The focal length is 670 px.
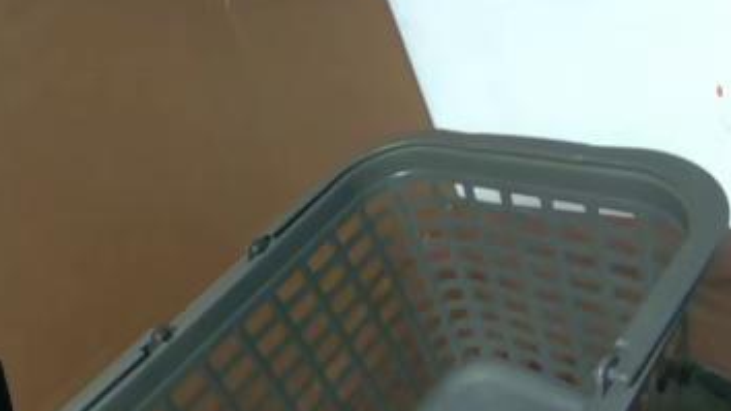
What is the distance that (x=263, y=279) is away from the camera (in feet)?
1.673

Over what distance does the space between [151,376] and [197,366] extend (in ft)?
0.111

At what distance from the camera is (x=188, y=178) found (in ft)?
2.031

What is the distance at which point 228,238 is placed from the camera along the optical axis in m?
0.660

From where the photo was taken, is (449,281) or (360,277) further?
(449,281)

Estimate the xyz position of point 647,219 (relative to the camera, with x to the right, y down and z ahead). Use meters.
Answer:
(0.176, 0.008, 0.434)

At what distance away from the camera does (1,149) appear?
0.489 meters

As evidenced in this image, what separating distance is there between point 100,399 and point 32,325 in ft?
0.434

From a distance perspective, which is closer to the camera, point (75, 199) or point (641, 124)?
point (75, 199)

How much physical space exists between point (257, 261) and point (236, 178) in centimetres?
17.3

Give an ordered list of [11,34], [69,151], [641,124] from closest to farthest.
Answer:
[11,34], [69,151], [641,124]

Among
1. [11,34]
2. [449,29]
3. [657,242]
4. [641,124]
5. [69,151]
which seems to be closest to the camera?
[657,242]

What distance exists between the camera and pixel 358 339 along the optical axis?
582mm

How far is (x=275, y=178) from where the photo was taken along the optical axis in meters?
0.698

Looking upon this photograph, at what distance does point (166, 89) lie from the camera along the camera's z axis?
590 mm

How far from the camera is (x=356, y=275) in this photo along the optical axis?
0.571 m

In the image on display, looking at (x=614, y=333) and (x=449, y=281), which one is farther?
(x=449, y=281)

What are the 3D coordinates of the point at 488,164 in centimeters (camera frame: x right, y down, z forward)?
(9.2, -3.2, 51.4)

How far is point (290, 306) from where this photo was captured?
528mm

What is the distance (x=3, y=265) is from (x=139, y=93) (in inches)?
7.03

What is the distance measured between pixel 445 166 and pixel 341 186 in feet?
0.280

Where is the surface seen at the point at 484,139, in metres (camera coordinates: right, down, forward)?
(0.091, -0.052, 0.525)
